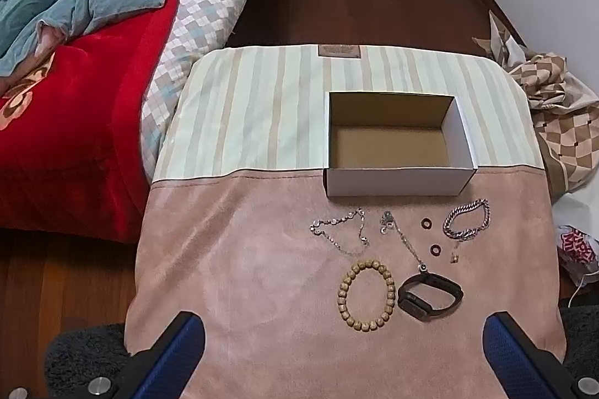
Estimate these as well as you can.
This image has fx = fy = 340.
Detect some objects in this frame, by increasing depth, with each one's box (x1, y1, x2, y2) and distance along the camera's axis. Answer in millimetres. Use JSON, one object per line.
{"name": "black fitness band", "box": [397, 272, 463, 321], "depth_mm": 383}
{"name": "white cardboard box", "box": [325, 91, 476, 197], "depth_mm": 471}

